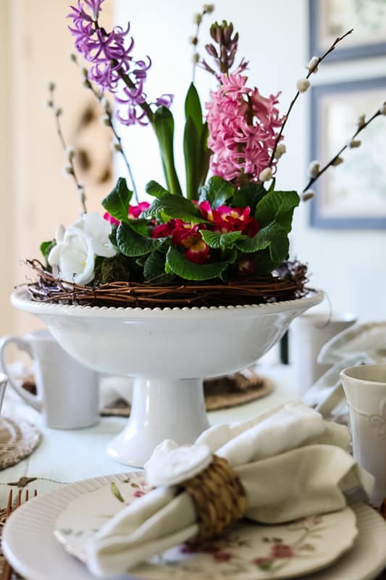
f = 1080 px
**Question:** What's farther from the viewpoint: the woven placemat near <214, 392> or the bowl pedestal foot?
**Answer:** woven placemat

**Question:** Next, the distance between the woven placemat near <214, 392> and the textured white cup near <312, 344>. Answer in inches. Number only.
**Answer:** 5.5

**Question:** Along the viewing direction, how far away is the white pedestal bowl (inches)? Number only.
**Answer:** 39.6

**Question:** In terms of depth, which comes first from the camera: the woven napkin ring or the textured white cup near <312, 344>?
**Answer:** woven napkin ring

